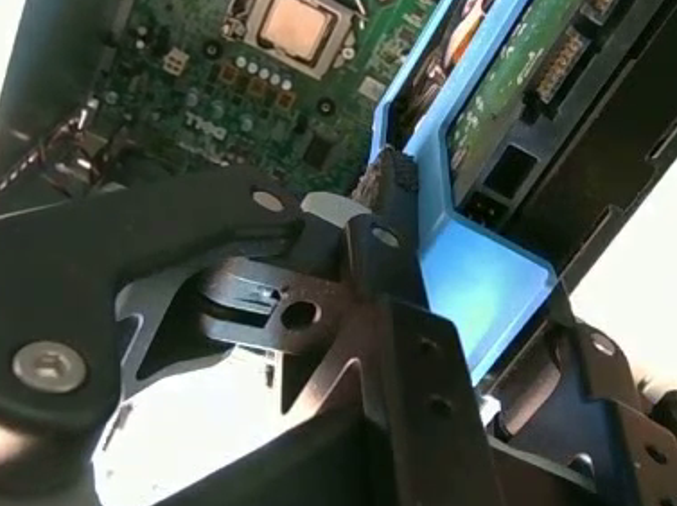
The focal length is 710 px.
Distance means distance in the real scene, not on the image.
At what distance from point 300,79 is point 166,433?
33.2 centimetres

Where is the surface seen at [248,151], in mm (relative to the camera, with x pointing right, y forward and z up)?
(-56, 462, 64)

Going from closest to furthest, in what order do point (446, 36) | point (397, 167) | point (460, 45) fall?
1. point (397, 167)
2. point (460, 45)
3. point (446, 36)

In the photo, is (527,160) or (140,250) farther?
(527,160)

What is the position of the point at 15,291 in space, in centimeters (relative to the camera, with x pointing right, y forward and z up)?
(-3.3, 7.6, -0.4)

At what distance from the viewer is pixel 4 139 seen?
1.103 feet

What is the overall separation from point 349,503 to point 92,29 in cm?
39.1

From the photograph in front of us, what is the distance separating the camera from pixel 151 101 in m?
0.450

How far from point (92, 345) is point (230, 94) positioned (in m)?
0.387

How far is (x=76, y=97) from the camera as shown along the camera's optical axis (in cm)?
43.7

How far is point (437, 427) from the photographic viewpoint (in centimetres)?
7.7

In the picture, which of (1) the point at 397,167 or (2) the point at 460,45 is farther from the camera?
(2) the point at 460,45

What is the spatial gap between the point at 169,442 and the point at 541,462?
0.566m

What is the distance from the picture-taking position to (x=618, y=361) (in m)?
0.118

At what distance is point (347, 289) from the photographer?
10.7 centimetres

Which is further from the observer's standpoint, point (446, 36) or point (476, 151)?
point (446, 36)

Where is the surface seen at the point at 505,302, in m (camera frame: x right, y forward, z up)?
(0.031, 0.128, -0.009)

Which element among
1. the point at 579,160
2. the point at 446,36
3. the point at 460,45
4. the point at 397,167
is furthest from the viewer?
the point at 446,36

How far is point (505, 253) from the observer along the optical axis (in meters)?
0.124

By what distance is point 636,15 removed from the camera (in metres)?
0.109

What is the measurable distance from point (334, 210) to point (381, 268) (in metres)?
0.024

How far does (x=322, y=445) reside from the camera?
3.02 inches

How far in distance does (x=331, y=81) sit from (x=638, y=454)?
1.231 ft
